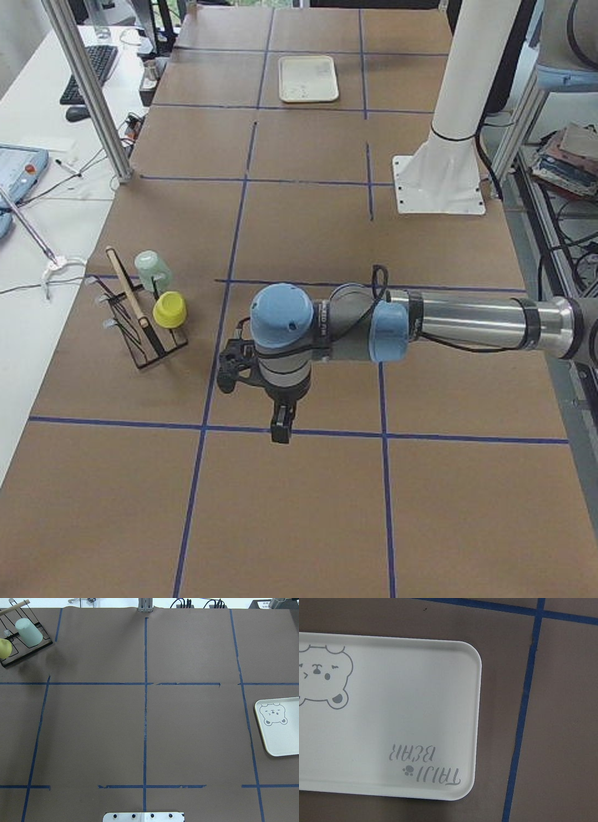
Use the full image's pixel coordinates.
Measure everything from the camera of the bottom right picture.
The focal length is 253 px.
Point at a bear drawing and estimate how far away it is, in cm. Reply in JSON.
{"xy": [316, 677], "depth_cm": 36.2}
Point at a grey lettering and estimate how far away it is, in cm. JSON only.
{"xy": [425, 773], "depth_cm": 36.8}
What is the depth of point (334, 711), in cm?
36.5
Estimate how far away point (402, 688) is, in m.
0.362
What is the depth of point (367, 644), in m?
0.358
